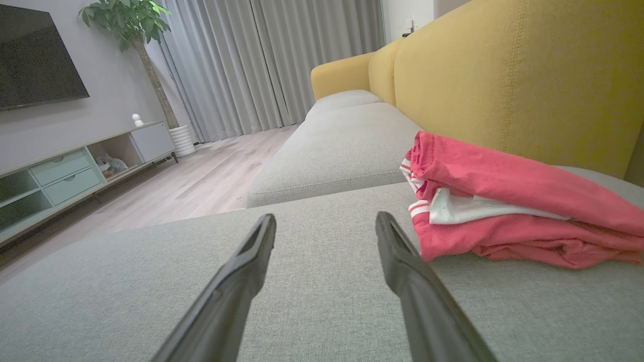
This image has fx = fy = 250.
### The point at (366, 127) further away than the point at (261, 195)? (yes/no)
yes

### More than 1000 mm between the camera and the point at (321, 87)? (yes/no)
yes

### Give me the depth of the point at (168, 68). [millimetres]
3383 mm

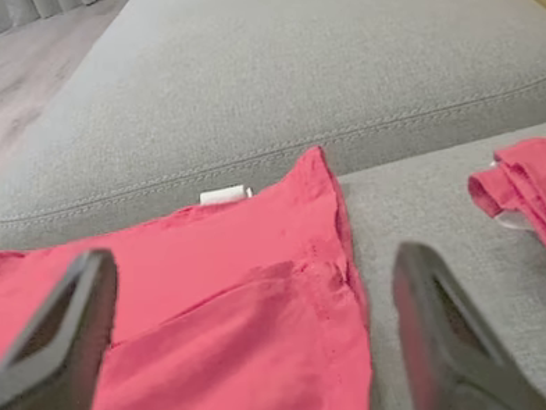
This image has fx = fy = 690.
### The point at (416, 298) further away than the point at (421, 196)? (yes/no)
no

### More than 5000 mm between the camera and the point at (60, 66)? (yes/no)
no

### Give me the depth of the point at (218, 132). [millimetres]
550 mm

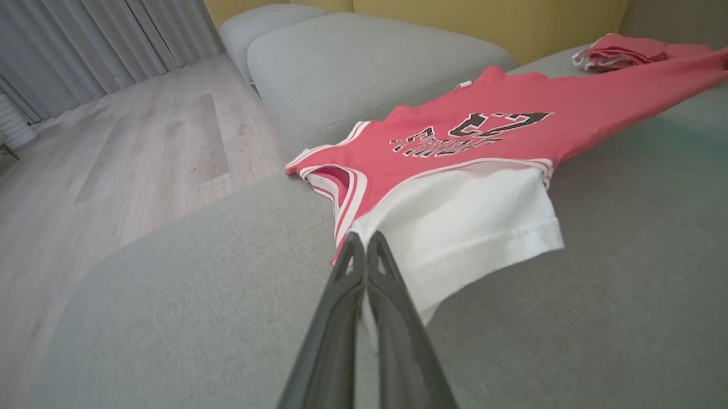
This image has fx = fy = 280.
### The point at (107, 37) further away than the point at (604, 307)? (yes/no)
yes

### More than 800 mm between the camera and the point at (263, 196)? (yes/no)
no

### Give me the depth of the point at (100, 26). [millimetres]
2343 mm

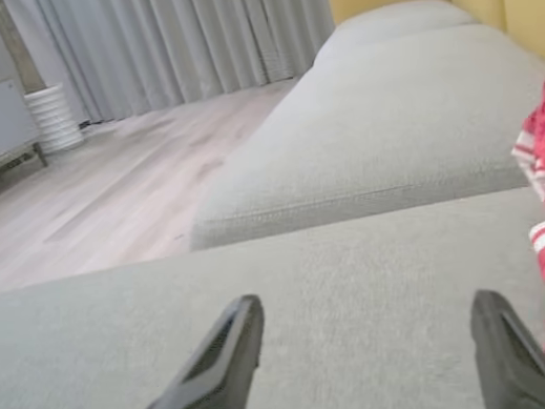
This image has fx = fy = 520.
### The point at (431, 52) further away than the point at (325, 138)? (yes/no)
yes

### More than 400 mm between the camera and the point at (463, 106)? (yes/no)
yes

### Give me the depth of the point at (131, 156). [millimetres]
2769 mm

